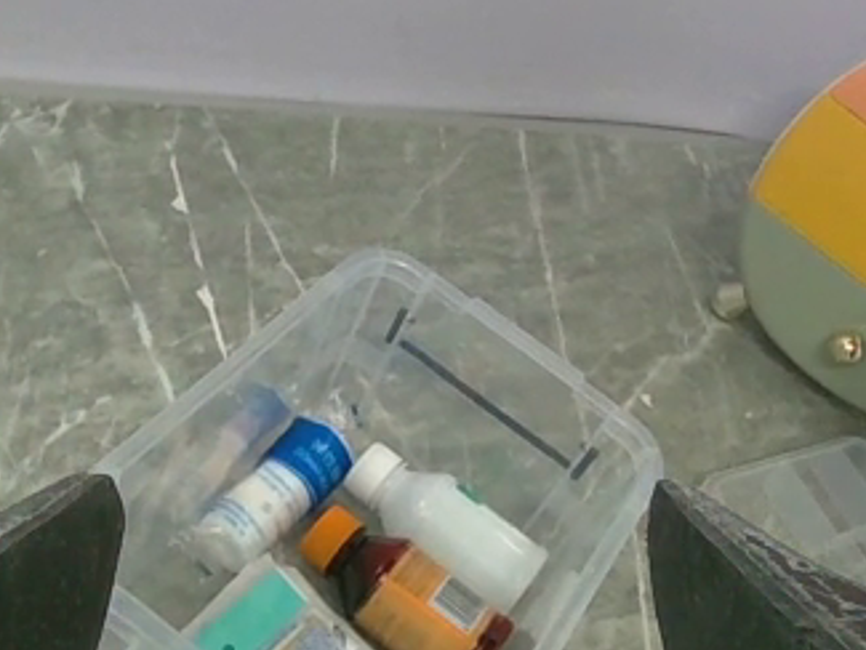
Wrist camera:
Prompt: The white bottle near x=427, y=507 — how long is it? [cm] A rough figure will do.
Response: 10cm

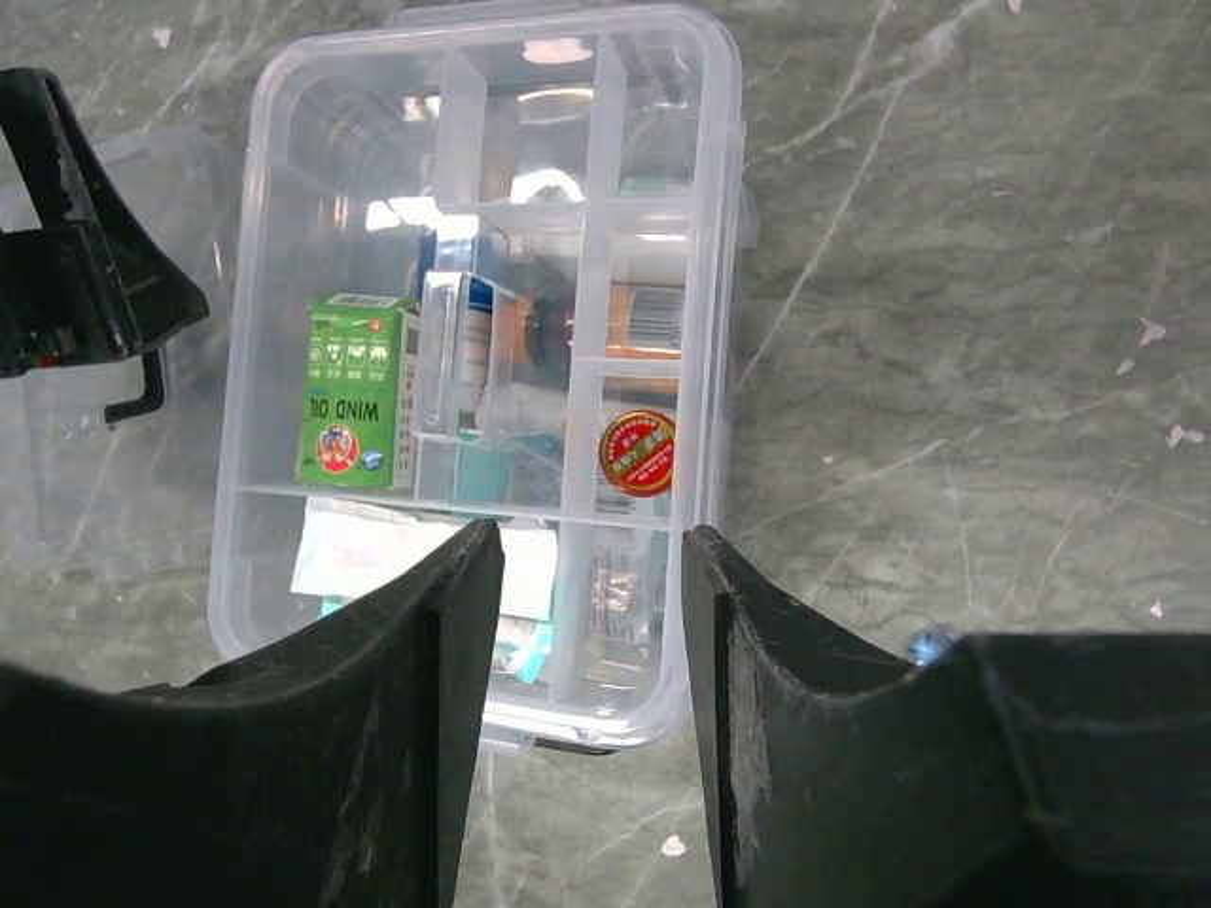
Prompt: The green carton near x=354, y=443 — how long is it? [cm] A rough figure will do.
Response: 6cm

